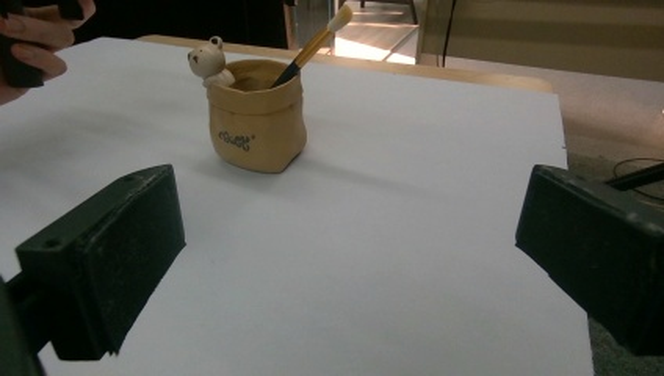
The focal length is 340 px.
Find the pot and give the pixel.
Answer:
(257, 124)

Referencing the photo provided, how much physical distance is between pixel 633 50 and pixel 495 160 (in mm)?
1413

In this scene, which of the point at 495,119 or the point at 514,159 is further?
the point at 495,119

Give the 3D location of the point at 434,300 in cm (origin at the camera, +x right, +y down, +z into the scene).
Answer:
(5.9, 6.4, 19.4)

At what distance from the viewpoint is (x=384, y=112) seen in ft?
1.245

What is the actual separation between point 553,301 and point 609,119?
204.7cm

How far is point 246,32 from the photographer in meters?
1.469

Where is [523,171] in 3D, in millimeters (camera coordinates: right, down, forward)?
(160, -13, 282)

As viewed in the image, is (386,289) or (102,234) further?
(386,289)

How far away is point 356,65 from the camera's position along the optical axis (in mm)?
551

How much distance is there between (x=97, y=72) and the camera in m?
0.517

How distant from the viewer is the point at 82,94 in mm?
451

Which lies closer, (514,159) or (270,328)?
(270,328)

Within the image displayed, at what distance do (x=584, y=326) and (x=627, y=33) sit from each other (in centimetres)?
151.4

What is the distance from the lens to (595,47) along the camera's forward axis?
125.7 centimetres

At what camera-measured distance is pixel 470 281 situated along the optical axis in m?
0.202

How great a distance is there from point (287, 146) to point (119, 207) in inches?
8.84

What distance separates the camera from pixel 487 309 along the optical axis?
187mm
